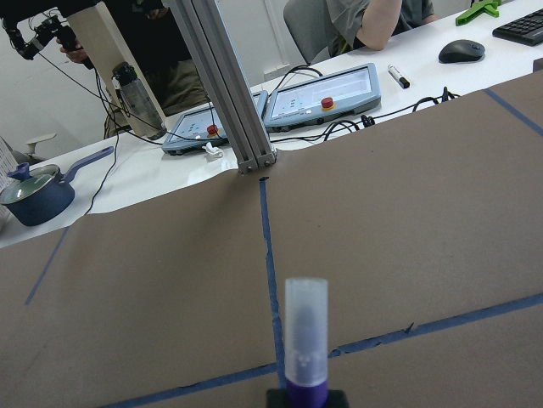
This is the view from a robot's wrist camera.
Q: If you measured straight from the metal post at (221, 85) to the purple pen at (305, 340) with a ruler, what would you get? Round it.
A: roughly 0.52 meters
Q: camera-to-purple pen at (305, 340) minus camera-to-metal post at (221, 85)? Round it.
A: roughly -0.46 meters
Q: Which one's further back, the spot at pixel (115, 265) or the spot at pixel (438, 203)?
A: the spot at pixel (115, 265)
